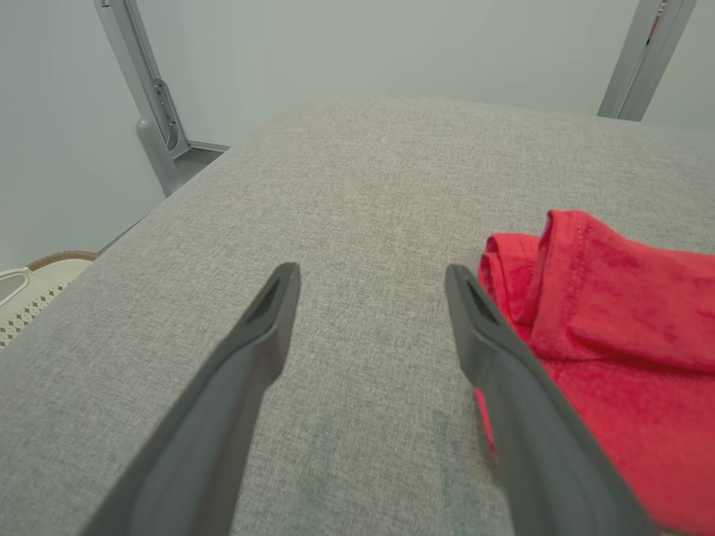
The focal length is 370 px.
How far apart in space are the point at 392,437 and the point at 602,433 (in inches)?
3.16

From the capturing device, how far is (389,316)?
183mm

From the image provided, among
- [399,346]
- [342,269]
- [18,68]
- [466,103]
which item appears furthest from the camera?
[18,68]

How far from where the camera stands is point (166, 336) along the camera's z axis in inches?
7.35

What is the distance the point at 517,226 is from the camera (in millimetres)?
221

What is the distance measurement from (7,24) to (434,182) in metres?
0.589

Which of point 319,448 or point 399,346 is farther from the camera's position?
point 399,346

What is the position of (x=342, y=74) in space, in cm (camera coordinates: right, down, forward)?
(-2.8, -39.7, 72.4)

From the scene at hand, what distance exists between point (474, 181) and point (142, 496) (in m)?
0.254

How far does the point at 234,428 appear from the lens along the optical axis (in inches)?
2.67

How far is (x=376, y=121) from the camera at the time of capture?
0.352m

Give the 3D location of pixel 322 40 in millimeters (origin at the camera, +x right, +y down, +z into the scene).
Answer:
(-68, -448, 693)

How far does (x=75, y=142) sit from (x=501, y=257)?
26.50 inches

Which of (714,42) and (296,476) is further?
(714,42)

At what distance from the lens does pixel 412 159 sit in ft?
0.936

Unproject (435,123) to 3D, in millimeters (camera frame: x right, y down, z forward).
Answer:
(75, -139, 340)

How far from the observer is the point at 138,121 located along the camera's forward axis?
661mm

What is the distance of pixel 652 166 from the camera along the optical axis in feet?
0.866

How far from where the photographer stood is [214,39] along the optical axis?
2.513 feet

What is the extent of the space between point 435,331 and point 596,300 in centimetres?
7.1

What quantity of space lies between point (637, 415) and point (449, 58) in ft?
2.192

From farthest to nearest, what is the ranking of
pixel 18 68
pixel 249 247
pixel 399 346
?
pixel 18 68, pixel 249 247, pixel 399 346

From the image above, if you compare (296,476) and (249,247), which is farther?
(249,247)
